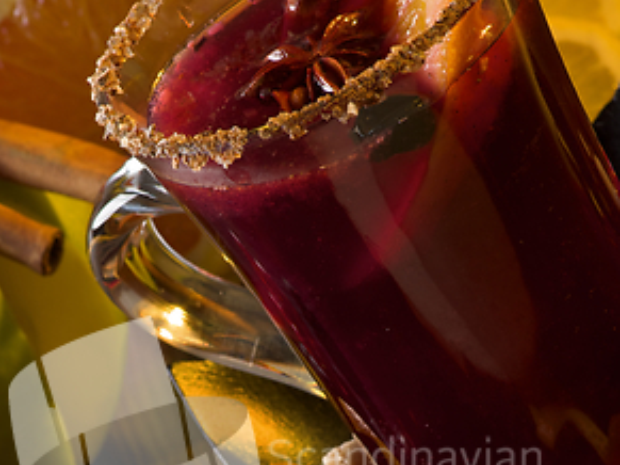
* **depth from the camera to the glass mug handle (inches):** 11.8
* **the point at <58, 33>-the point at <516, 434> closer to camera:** point at <516, 434>
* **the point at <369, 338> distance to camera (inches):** 9.9
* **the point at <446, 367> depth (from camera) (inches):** 9.9
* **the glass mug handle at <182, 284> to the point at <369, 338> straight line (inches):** 2.3
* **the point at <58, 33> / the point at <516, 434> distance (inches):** 6.1
